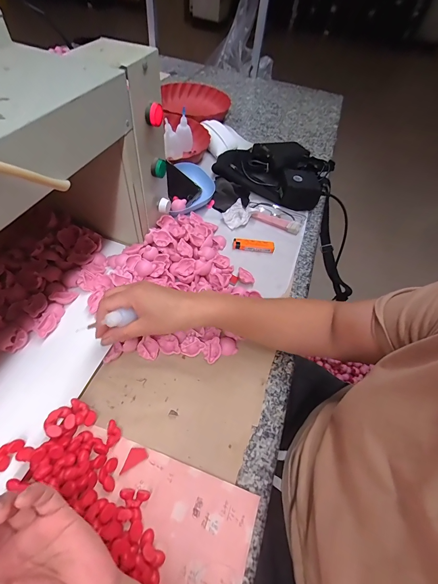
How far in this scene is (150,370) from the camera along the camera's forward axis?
15.46 inches

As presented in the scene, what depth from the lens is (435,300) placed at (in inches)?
10.51

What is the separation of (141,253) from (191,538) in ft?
1.263

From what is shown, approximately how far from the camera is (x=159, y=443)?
1.117 feet

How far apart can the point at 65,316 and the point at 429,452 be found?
0.444 m

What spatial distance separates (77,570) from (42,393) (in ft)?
0.712

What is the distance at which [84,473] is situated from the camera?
0.299 meters

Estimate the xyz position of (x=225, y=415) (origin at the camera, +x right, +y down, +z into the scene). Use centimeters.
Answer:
(0.8, 16.3, 36.7)

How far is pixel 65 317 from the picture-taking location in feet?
1.344

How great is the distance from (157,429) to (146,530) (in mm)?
97

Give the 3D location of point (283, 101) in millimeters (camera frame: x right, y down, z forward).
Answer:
(247, -732, 1062)

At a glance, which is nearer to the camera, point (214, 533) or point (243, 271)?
point (214, 533)

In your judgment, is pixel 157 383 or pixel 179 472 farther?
pixel 157 383

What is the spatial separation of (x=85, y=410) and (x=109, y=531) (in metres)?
0.125

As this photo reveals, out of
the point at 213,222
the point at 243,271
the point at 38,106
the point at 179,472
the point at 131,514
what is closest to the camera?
the point at 38,106

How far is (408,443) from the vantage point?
0.747 feet

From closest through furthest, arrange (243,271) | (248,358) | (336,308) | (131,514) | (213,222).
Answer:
(131,514) < (336,308) < (248,358) < (243,271) < (213,222)

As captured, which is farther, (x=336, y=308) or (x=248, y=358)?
(x=248, y=358)

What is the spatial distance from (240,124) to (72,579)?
1.044m

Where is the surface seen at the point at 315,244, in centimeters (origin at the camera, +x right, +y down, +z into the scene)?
(20.1, -10.0, 58.0)

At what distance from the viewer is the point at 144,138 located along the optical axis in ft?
1.291

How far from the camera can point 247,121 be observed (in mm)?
927

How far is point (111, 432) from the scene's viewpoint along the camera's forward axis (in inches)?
13.32
